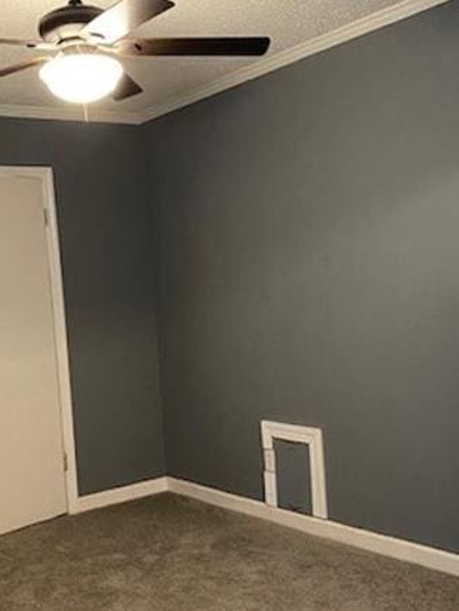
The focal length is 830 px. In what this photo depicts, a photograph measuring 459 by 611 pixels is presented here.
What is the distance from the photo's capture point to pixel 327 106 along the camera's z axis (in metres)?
3.88

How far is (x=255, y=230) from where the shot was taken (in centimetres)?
432

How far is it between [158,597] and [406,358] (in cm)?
146

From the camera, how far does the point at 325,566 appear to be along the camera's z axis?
3.67 metres

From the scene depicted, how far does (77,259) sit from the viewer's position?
15.7ft

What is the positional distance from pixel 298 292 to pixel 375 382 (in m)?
0.62

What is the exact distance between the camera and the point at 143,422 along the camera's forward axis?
5049 mm

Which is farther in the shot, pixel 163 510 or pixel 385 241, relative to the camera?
pixel 163 510

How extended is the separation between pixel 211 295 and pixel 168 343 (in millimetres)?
541

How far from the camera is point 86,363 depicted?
4.83 meters

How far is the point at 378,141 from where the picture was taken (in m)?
3.66

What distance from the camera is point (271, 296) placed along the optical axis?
168 inches

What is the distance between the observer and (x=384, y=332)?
370 centimetres

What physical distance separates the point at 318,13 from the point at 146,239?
6.51ft

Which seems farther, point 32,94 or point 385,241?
point 32,94

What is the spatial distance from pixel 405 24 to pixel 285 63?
0.70 meters

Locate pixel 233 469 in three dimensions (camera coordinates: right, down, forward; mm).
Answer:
(19, 911, 4600)

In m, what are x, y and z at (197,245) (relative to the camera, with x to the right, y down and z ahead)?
(-0.18, -0.33, 4.70)

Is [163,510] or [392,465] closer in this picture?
[392,465]

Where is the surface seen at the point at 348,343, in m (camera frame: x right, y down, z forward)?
(0.54, 0.18, 3.87)

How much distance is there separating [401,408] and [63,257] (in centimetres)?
213
